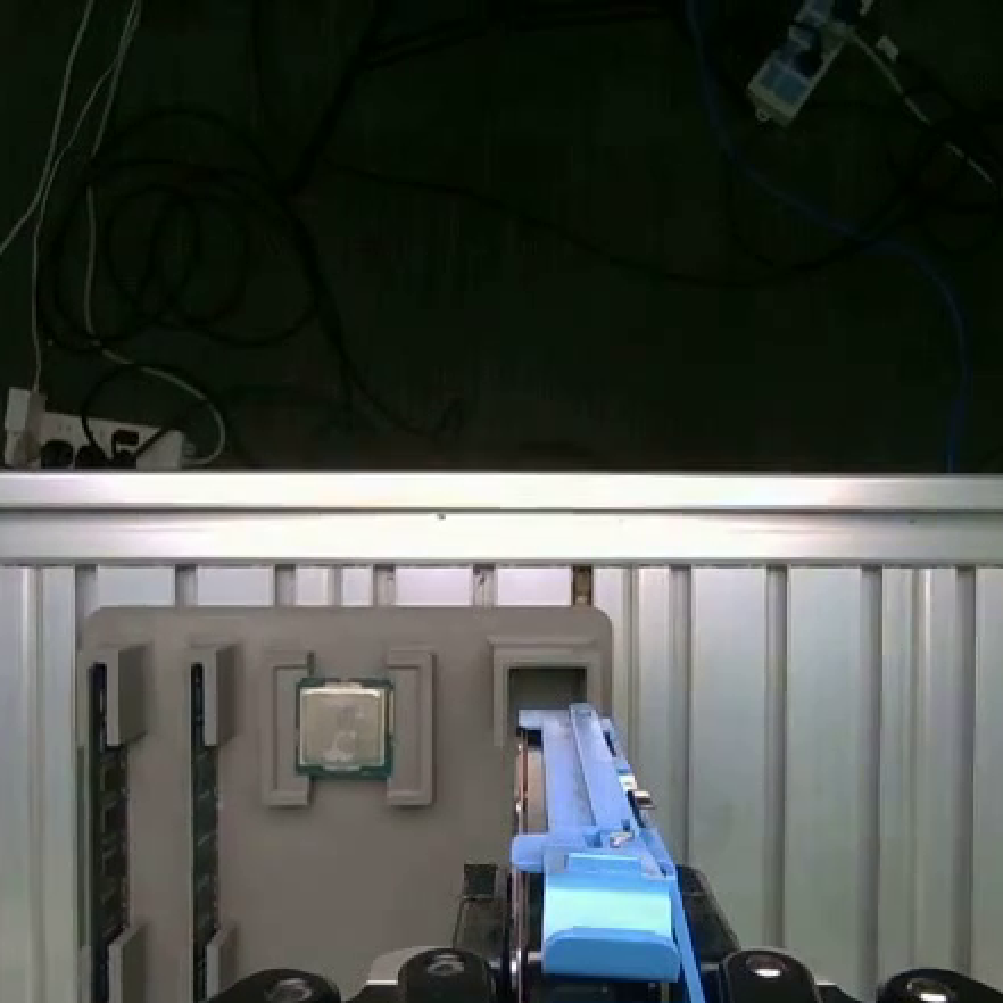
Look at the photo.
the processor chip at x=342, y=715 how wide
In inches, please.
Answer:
1.4 in
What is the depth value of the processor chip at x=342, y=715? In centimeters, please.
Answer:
34.1 cm
